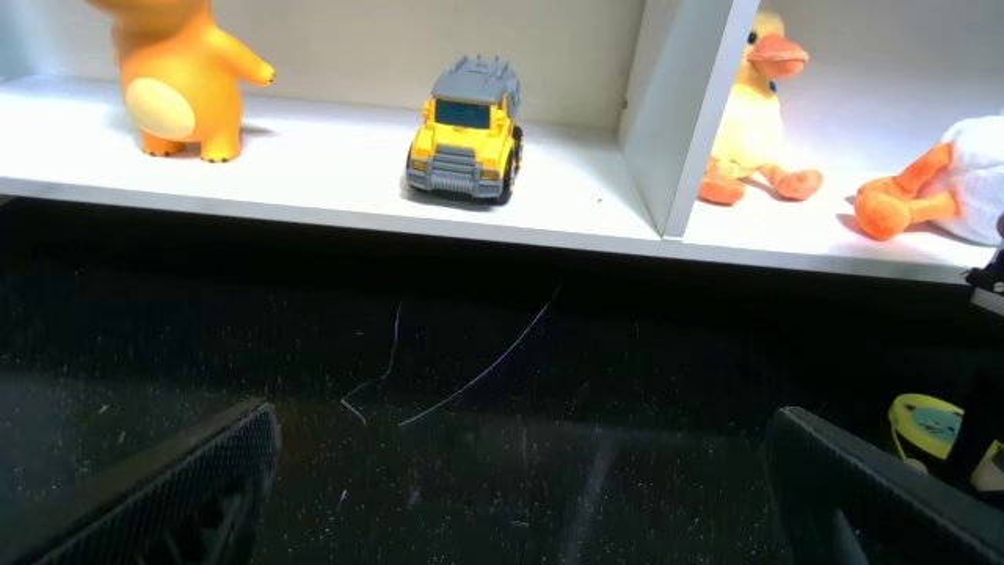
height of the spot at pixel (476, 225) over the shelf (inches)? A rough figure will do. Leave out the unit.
0
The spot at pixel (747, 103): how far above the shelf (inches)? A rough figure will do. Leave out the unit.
2
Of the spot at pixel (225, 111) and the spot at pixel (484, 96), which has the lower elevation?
spot at pixel (225, 111)
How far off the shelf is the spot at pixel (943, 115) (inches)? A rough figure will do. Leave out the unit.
2
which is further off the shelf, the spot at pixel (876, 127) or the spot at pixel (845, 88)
spot at pixel (845, 88)
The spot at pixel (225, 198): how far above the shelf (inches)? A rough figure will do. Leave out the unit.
0
